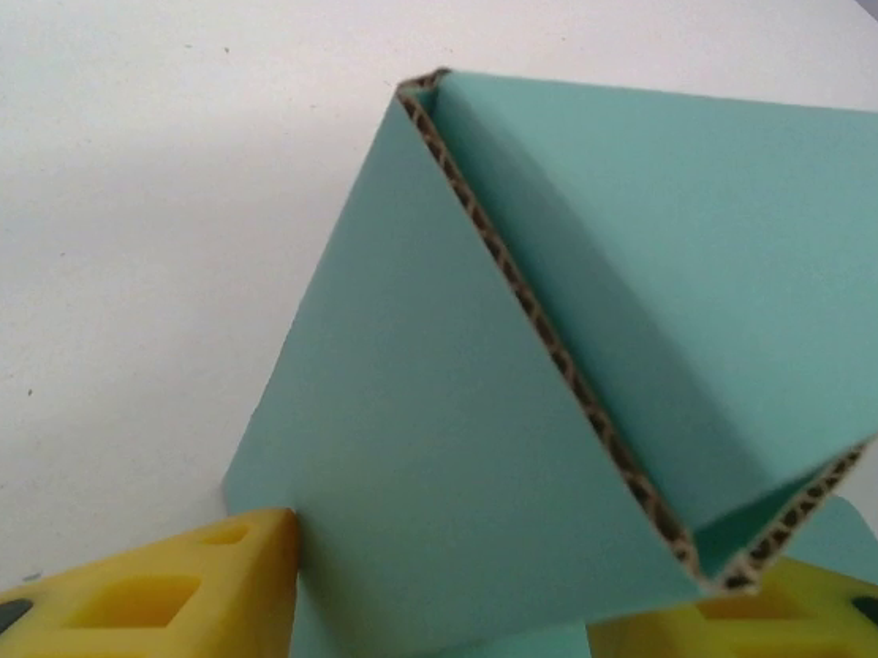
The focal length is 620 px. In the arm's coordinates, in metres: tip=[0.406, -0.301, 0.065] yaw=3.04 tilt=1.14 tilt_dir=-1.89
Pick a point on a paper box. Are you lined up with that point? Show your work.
Paper box: at (608, 326)
Spot straight below the gripper: (429, 536)
Offset right in the image ~ -0.011 m (as if seen from straight overhead; perspective puts the point's pixel right of the landing spot)
Offset up in the image ~ 0.001 m
Image right, in the arm's axes = (cos(yaw), sin(yaw)) = (cos(3.04), sin(3.04)) = (-0.995, 0.101)
Image up, in the arm's axes = (-sin(yaw), cos(yaw)) = (-0.101, -0.995)
Move = offset right * image right + offset up * image up = -0.011 * (-0.995, 0.101) + 0.001 * (-0.101, -0.995) = (0.011, -0.002) m
Target = tip + move = (0.406, -0.301) + (0.011, -0.002) = (0.417, -0.303) m
Distance to move = sqrt(0.011**2 + (-0.002)**2) = 0.011 m
Lined up (within 0.02 m)? 0.011 < 0.02, so yes
